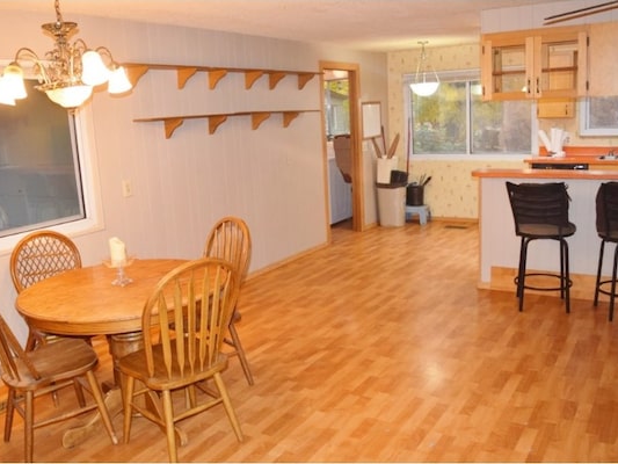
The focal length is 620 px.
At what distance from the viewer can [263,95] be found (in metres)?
5.89

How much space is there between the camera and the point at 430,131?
8299 mm

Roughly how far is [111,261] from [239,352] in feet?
2.90

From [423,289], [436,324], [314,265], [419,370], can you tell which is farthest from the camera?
[314,265]

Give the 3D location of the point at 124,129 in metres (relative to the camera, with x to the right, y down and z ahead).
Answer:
(-1.32, -0.74, 4.42)

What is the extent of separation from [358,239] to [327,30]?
8.53 feet

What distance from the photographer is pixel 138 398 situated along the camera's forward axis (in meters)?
3.47

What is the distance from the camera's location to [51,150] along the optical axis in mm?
4115

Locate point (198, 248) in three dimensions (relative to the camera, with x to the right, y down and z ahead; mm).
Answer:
(-927, 141, 5190)

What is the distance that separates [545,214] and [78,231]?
3203 millimetres

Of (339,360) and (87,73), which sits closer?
(87,73)

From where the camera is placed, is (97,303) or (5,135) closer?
(97,303)

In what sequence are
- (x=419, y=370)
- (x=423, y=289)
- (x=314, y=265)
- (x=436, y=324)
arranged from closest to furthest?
(x=419, y=370) < (x=436, y=324) < (x=423, y=289) < (x=314, y=265)

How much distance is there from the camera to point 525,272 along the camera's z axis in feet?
16.1

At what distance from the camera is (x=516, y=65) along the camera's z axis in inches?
227

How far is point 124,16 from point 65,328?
2526 mm

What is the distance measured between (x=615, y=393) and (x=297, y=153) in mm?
4074

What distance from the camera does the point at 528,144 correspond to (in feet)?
25.0

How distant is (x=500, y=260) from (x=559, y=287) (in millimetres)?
484

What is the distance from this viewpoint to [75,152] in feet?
13.7

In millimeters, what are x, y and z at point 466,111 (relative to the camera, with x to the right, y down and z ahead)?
(2023, -1541, 7987)

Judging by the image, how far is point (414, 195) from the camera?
324 inches

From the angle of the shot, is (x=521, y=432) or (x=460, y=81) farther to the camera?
(x=460, y=81)
